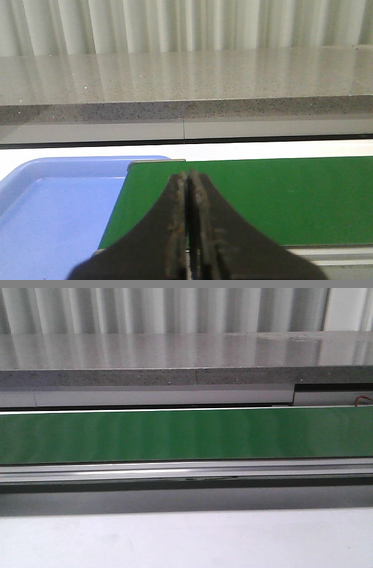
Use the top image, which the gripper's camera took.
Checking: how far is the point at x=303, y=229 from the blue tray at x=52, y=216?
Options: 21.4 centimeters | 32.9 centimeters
32.9 centimeters

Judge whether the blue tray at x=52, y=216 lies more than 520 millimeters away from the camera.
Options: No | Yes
No

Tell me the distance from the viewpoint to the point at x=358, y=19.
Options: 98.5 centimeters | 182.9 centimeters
98.5 centimeters

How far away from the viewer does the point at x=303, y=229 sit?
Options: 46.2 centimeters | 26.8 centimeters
26.8 centimeters

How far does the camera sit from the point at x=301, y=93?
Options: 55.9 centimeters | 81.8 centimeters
55.9 centimeters

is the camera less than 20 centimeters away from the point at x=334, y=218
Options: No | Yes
No

